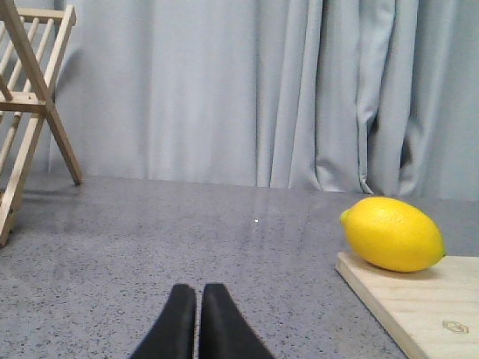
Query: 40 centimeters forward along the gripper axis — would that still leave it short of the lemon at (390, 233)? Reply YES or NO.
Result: NO
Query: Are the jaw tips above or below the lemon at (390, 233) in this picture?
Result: below
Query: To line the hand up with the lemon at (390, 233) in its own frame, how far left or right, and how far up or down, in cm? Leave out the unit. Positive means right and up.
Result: (17.0, -9.5)
